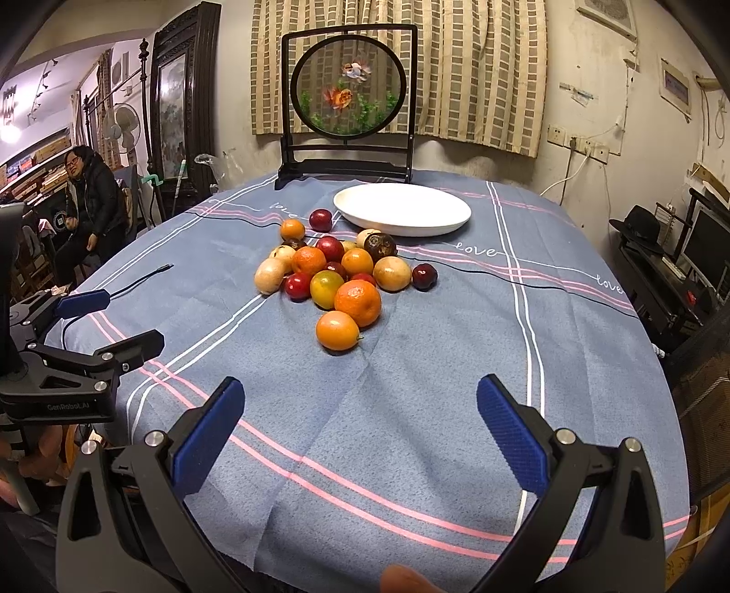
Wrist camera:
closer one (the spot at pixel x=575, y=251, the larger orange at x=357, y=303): the larger orange at x=357, y=303
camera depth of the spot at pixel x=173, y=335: 25.0 cm
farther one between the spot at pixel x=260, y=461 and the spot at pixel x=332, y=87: the spot at pixel x=332, y=87
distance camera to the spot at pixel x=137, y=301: 29.9 cm
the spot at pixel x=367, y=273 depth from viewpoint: 33.1 cm
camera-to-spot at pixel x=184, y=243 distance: 43.4 cm
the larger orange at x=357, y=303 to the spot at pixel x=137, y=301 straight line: 31.0 cm
